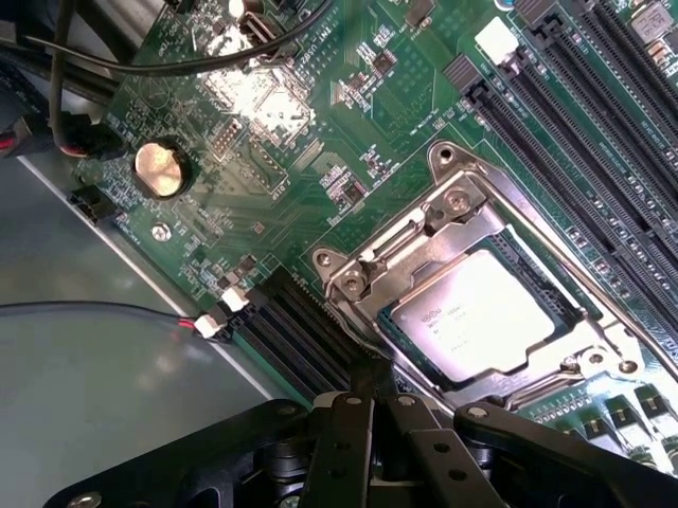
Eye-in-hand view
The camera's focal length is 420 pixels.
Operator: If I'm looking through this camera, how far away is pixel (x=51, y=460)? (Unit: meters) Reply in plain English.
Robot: That's 0.118 m.
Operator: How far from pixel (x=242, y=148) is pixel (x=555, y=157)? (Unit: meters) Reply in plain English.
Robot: Roughly 0.101 m in a straight line.
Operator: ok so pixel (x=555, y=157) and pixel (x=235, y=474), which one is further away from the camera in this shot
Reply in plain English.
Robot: I'd go with pixel (x=555, y=157).
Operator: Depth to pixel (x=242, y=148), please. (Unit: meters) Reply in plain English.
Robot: 0.147 m, roughly.
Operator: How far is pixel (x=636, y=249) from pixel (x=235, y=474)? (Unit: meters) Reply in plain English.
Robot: 0.126 m or so.
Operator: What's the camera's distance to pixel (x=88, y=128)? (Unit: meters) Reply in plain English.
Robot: About 0.146 m.
